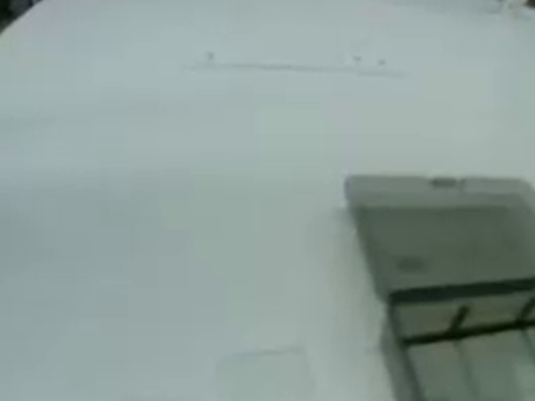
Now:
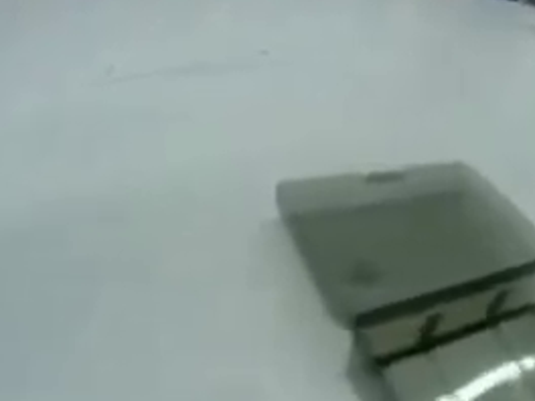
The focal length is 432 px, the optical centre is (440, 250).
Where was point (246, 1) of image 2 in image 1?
[343, 7]
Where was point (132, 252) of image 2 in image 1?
[211, 215]
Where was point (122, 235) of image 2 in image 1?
[204, 201]
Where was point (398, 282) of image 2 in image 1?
[440, 275]
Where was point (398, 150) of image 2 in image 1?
[465, 162]
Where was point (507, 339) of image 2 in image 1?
[533, 342]
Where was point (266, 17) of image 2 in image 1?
[361, 24]
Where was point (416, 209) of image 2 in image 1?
[471, 216]
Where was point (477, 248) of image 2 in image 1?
[521, 257]
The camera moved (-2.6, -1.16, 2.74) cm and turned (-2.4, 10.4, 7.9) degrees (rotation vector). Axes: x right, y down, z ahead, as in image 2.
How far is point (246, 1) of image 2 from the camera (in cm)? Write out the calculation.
Same point in image 1: (343, 7)
Lens distortion: too large to triangulate
Depth ≈ 58.4 cm
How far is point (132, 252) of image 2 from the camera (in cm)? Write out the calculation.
Same point in image 1: (211, 215)
Lens distortion: too large to triangulate
Depth ≈ 22.8 cm
